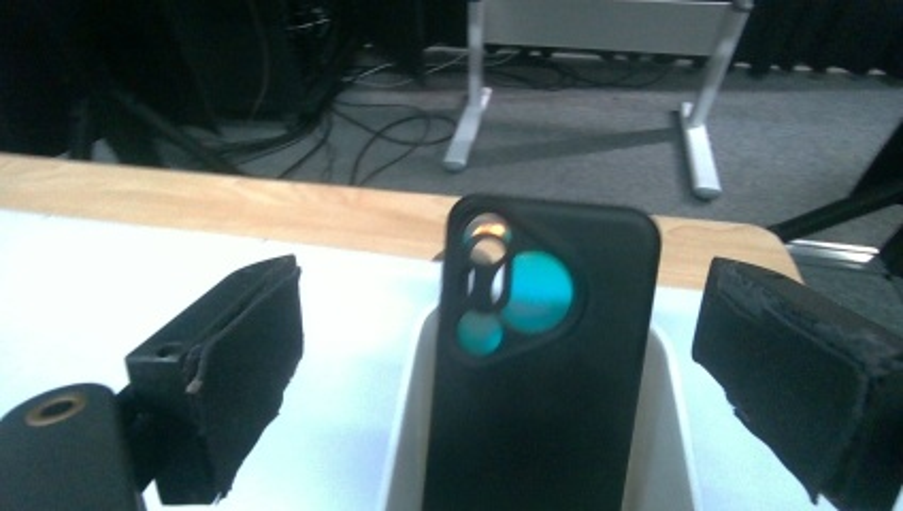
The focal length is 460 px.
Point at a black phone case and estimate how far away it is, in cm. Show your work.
Location: (535, 390)
Edges: (438, 350), (639, 368)
Span in pixels = √((639 - 438)² + (368 - 350)²) = 202 px
Real span ≈ 7.4 cm
Distance = focal length · real span / span in pixels = 460 · 7.4 / 202 = 16.9 cm
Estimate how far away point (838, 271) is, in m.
1.165
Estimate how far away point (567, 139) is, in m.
1.568
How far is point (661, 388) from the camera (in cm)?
17.0
